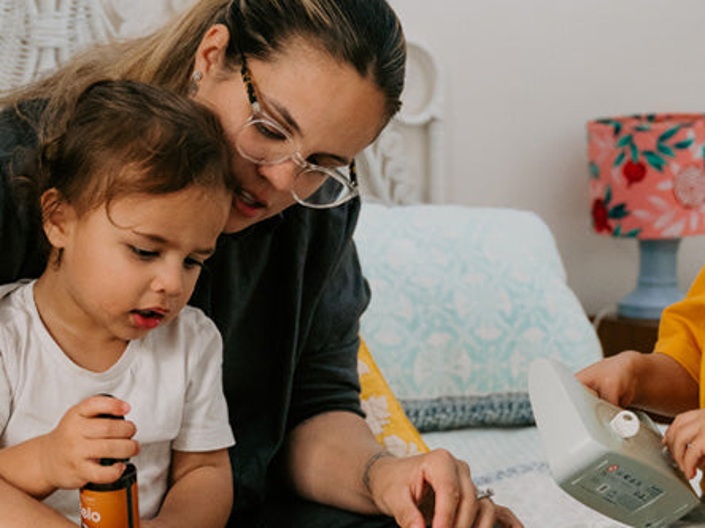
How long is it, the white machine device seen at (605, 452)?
Around 0.17 metres, longest side.
